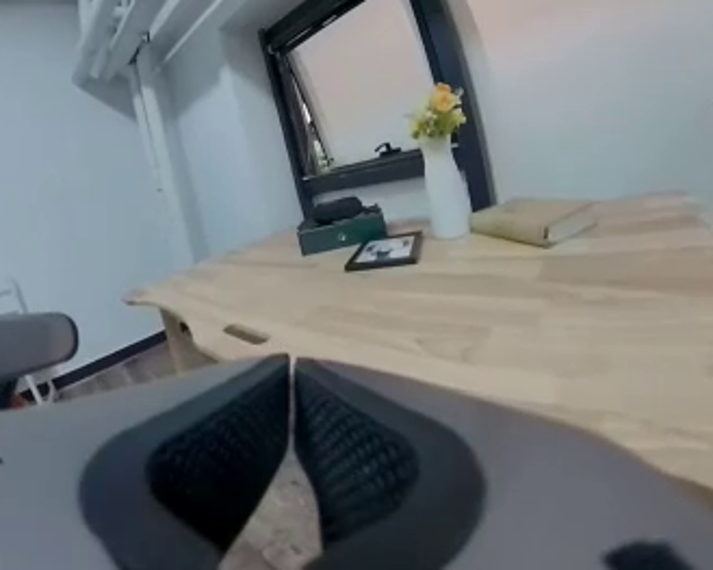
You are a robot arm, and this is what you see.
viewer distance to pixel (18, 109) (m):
1.14
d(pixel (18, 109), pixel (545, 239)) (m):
2.59
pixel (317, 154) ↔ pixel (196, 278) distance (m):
1.06
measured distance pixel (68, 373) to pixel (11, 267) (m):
0.75
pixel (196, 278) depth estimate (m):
0.92
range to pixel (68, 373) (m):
1.63
